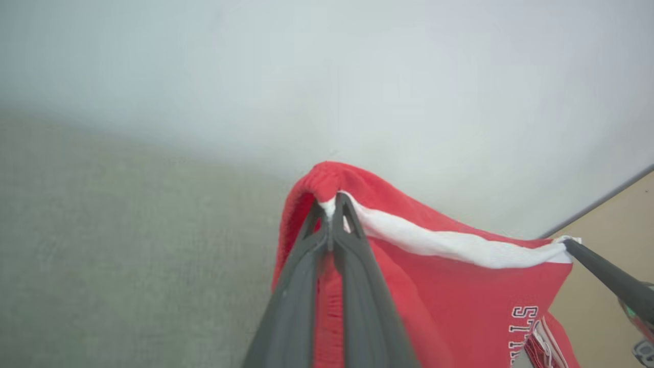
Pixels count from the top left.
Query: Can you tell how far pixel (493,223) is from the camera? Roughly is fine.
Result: Roughly 96 centimeters
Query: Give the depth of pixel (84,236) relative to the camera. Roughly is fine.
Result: Roughly 19 centimeters
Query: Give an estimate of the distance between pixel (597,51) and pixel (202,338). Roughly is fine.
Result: Roughly 81 centimeters
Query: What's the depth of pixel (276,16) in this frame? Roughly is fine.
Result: Roughly 34 centimeters
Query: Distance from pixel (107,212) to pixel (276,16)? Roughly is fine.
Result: Roughly 32 centimeters
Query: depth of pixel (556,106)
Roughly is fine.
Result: Roughly 59 centimeters
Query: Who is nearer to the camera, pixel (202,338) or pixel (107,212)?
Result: Pixel (202,338)
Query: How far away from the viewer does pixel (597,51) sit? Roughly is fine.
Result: Roughly 47 centimeters
